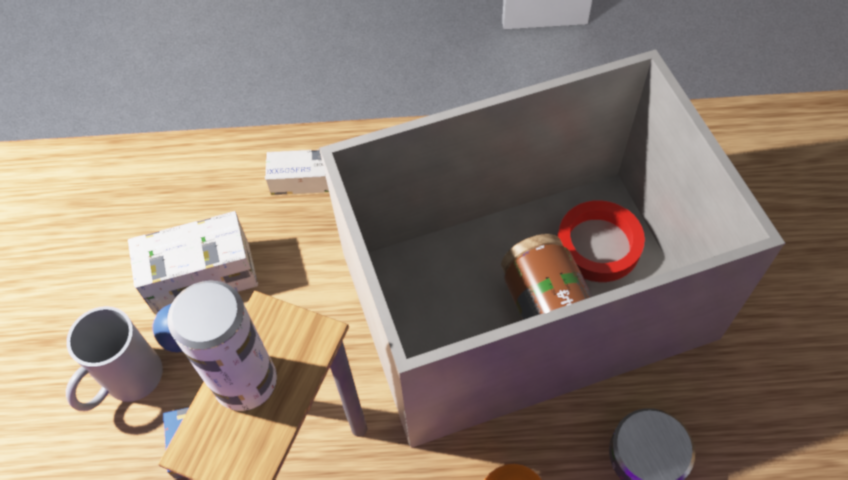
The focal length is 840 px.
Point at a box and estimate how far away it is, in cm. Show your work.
Pixel: (191, 259)
Edges: (134, 278), (249, 248)
Span in the image = √((249 - 134)² + (278 - 248)²) = 119 px
Actual span ≈ 13.3 cm
Distance = focal length × actual span / span in the image = 840 × 13.3 / 119 = 93.9 cm
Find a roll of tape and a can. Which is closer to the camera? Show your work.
Roll of tape: at (615, 218), depth ≈ 103.9 cm
Can: at (223, 344), depth ≈ 57.4 cm
Depths: 57.4 < 103.9
Closer to the camera: can
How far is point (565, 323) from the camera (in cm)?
76.3
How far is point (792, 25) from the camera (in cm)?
234.3
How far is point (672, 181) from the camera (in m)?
0.944
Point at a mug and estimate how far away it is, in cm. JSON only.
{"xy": [118, 372], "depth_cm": 88.8}
